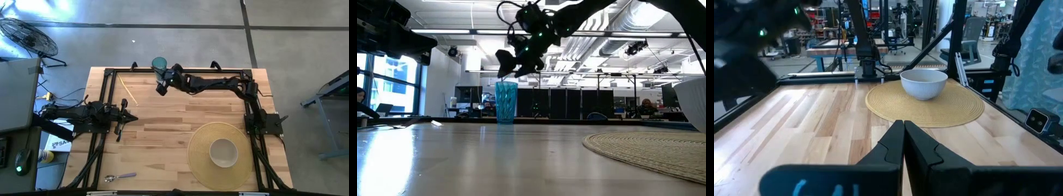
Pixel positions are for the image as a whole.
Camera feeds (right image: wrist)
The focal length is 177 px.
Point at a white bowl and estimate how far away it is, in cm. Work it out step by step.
Position in the image: (924, 83)
Edges: (901, 84), (944, 84)
Apparent size = 944 - 901 = 43 px
Actual size ~ 13.1 cm
Distance from the camera = focal length * actual size / apparent size = 177 * 13.1 / 43 = 53.9 cm
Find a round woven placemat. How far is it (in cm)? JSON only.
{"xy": [954, 111], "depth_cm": 50.7}
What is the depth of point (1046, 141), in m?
0.368
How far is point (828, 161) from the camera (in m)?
0.334
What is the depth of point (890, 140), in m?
0.076
